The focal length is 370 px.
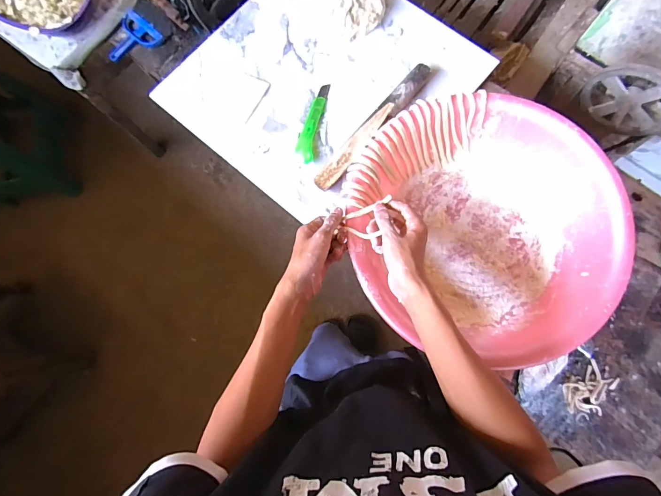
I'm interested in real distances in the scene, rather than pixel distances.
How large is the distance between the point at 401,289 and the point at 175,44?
99.6cm

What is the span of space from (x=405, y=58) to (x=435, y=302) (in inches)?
20.62

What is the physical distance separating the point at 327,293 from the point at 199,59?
3.151ft

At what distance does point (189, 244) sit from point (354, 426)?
1381 mm

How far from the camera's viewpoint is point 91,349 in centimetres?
145.8

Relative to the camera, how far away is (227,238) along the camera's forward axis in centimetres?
160.5

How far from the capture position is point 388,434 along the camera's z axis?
37.9 centimetres

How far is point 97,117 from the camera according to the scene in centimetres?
164.6

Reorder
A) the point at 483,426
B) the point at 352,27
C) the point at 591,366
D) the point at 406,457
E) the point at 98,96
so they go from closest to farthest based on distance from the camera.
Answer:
the point at 406,457
the point at 483,426
the point at 591,366
the point at 352,27
the point at 98,96

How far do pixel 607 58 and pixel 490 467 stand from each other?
1011 mm

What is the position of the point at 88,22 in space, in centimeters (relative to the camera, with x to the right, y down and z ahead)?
(-71.0, -66.9, 112.6)

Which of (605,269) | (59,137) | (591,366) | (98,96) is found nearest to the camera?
(605,269)

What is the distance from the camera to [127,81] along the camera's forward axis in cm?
157.0

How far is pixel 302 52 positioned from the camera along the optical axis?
75.0cm

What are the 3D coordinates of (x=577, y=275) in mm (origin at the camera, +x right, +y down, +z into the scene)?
(397, 43, 566)

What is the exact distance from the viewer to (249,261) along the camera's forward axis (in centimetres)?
158.0

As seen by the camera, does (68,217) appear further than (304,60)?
Yes

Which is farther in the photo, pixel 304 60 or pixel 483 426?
pixel 304 60

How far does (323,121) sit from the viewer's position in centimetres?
71.4

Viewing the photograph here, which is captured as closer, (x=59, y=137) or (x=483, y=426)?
(x=483, y=426)

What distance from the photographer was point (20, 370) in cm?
135.8

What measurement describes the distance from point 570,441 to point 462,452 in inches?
14.80

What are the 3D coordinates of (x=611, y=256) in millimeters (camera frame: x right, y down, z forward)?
(420, 12, 524)
